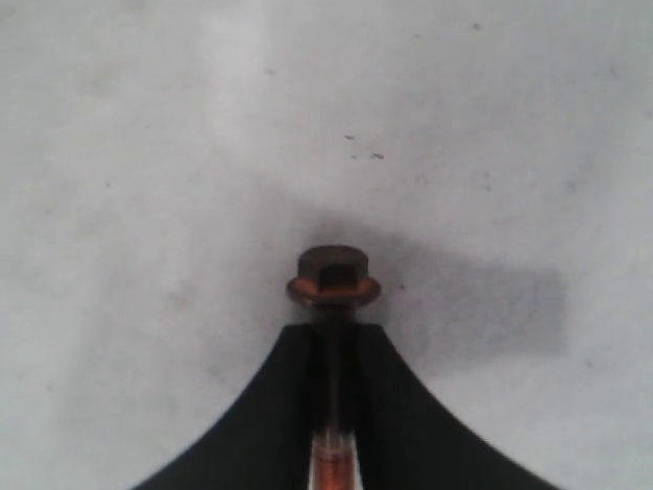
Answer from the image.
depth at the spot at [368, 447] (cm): 9.6
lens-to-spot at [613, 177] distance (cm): 12.2
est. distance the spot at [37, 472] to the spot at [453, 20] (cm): 14.7
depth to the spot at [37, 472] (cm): 13.1
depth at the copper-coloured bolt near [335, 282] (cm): 10.7
